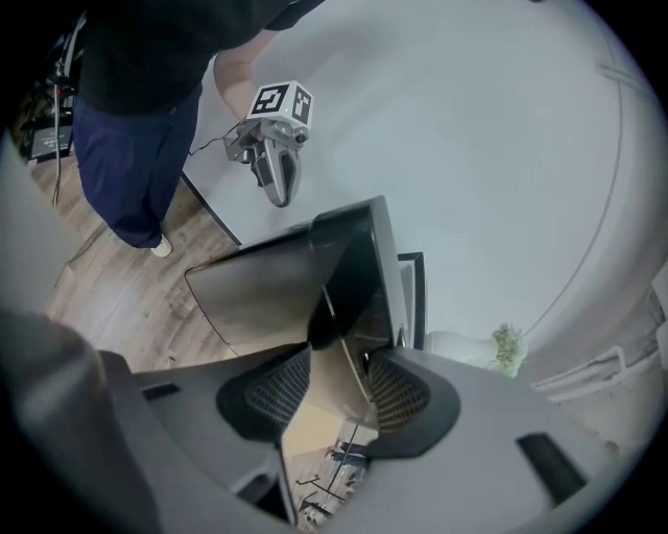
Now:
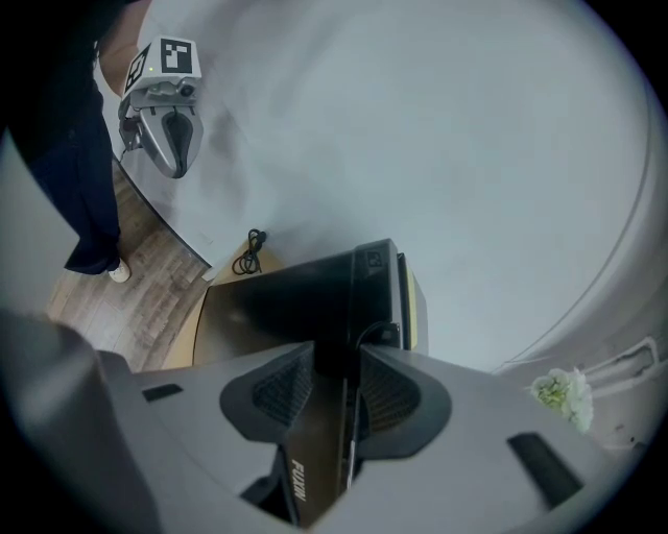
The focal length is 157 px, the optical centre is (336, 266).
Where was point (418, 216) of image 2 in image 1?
[426, 231]
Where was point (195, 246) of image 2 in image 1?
[237, 232]
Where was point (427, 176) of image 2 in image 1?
[435, 210]
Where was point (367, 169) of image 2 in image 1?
[401, 201]
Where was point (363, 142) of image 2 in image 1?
[402, 186]
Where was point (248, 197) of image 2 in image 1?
[312, 203]
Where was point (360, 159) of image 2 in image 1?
[398, 195]
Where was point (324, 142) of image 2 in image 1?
[378, 181]
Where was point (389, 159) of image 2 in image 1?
[415, 197]
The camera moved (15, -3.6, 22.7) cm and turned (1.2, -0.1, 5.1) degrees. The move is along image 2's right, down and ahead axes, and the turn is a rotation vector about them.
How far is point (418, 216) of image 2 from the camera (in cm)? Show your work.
Same point in image 1: (426, 231)
Lens distortion: too large to triangulate
Depth by eye: about 36.0 cm
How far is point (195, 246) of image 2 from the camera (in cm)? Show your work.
Same point in image 1: (237, 232)
Lens distortion: too large to triangulate
Depth by eye: about 78.2 cm
